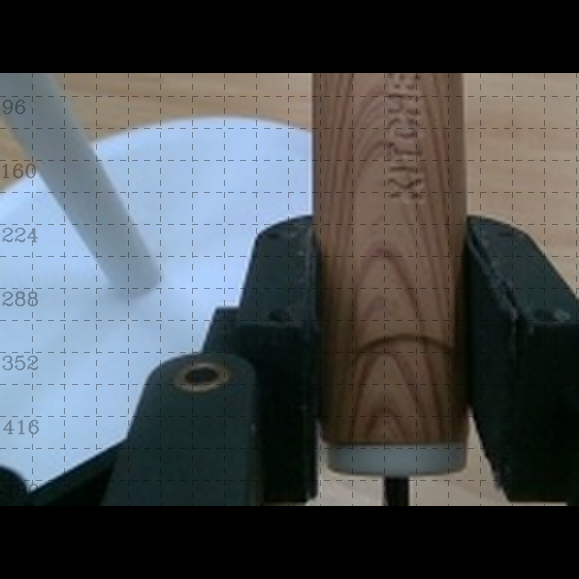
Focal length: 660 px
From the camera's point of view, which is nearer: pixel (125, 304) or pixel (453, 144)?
pixel (453, 144)
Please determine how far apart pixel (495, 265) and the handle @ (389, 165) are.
about 0.021 m
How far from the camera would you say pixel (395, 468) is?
about 0.090 m
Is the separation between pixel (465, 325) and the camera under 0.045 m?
nope
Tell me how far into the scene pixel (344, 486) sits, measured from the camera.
about 0.208 m
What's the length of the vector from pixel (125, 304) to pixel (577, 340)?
about 0.214 m
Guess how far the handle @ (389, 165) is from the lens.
about 0.093 m
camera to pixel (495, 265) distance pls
about 0.086 m
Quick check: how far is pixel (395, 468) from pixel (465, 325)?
about 0.022 m
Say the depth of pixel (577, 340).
about 0.072 m
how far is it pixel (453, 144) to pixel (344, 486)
about 0.139 m
